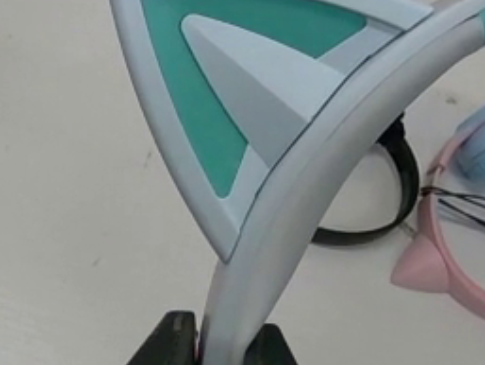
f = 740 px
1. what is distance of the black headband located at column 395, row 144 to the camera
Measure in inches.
approximately 25.9 inches
